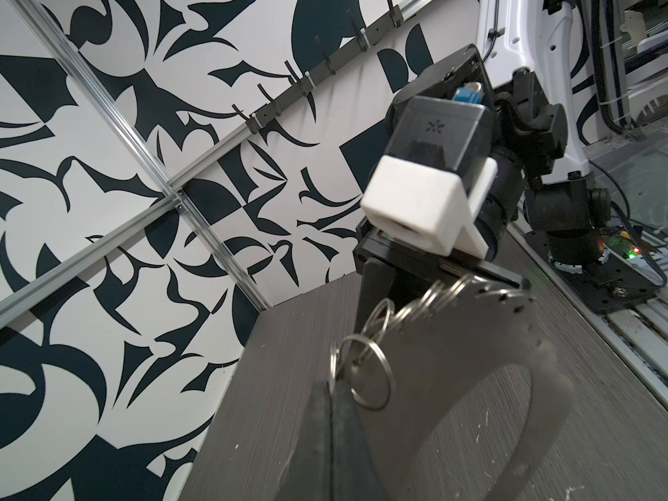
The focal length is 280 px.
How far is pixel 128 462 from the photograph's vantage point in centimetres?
50.4

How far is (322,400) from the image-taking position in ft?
0.27

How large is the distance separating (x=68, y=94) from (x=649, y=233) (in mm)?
1152

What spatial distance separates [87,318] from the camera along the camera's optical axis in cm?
52.4

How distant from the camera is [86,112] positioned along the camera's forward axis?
2.157 feet

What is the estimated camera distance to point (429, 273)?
6.18 inches

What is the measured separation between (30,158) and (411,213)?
76.7 centimetres

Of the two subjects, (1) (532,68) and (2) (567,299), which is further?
(2) (567,299)

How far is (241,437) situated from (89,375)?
292mm

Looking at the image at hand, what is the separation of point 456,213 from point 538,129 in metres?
0.19

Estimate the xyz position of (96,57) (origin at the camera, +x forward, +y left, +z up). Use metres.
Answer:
(0.655, 0.583, 0.441)

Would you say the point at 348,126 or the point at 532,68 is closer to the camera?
the point at 532,68

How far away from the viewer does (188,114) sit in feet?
2.29

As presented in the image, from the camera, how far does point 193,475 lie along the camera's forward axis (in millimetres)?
540

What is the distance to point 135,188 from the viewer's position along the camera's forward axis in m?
0.71

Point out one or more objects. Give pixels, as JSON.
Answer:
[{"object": "grey curved plate", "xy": [481, 338]}, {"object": "linked rings", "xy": [435, 293]}, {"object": "split ring", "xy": [388, 375]}]

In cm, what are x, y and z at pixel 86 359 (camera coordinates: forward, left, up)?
(50.2, 44.7, -18.4)

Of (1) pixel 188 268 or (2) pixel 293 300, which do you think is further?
(2) pixel 293 300
